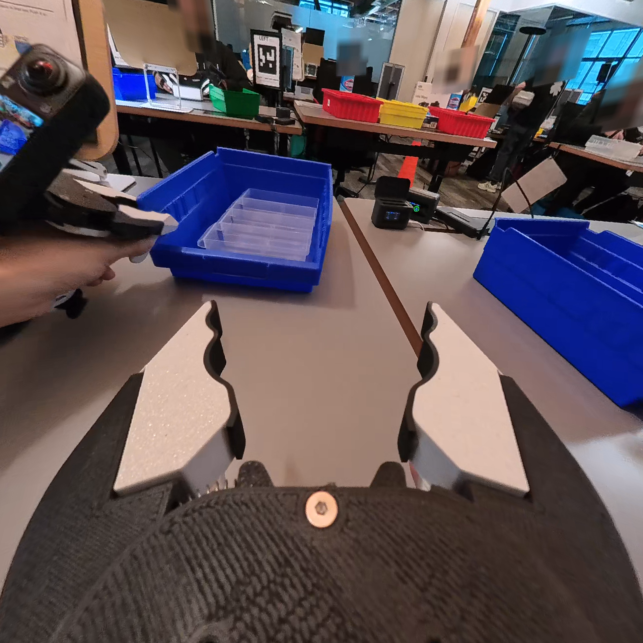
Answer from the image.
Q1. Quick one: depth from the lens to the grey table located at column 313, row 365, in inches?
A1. Approximately 11 in

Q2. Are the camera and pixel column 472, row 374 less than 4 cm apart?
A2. No

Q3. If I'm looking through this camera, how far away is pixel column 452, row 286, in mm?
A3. Approximately 448 mm

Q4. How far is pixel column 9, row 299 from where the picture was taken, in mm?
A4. Approximately 196 mm

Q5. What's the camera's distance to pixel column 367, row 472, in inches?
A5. Approximately 8 in

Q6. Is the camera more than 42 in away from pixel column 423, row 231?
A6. No

